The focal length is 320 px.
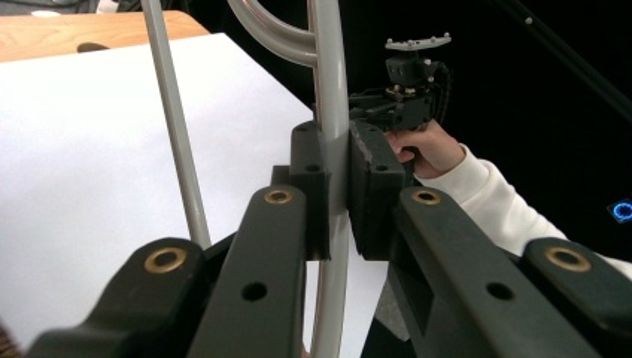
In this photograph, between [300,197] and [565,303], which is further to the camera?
[300,197]

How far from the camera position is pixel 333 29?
0.101 m

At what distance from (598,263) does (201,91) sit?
0.507 m

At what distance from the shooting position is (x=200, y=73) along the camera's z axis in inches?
20.31

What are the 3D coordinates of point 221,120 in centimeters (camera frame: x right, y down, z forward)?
(-13.9, -8.7, 47.4)

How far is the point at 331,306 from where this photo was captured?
107mm

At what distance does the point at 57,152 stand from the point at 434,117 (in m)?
0.401

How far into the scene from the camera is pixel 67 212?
28.5cm

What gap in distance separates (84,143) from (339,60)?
339 mm

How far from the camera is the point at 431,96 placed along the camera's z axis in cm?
36.3

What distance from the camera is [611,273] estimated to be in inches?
2.30

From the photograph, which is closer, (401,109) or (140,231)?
(140,231)

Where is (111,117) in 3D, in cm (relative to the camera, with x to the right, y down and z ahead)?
(-23.8, -7.2, 37.3)

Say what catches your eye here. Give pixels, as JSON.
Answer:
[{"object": "grey clothes hanger", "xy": [333, 112]}]

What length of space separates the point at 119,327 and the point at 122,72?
471 millimetres

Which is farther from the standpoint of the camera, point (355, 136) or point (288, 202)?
point (355, 136)

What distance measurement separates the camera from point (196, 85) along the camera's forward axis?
49.0 centimetres

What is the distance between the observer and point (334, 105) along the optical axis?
0.345 ft
